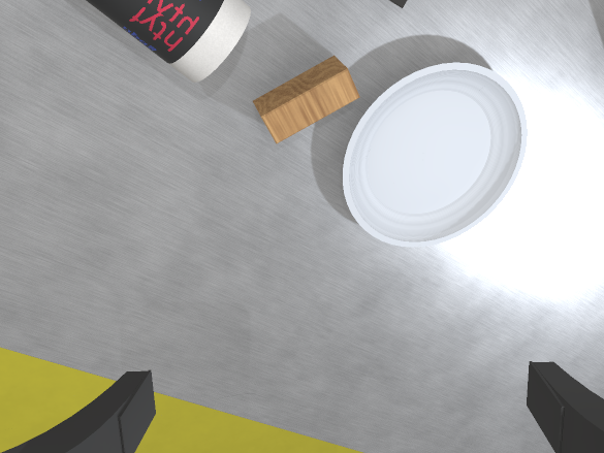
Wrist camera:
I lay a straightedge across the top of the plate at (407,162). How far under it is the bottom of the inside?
around 0.01 m
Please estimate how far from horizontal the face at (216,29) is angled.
around 17 deg
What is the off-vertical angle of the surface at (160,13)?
around 80 deg
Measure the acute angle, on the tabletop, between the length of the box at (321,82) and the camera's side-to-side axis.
around 26 deg
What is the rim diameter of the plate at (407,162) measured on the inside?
around 0.12 m
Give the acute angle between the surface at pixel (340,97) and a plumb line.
around 90 deg
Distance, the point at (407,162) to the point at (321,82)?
around 0.10 m
